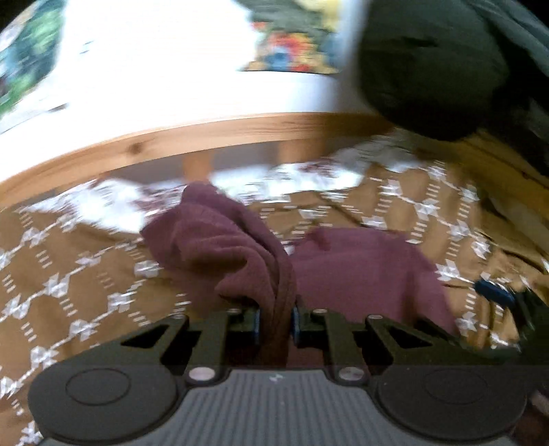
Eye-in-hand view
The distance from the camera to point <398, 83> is 273mm.
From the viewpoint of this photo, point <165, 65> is 366mm away.
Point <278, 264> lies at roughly 146mm from the camera.
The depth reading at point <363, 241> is 342mm.
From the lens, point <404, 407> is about 42mm away.
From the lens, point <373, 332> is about 84mm away.
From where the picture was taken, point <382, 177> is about 398mm away.
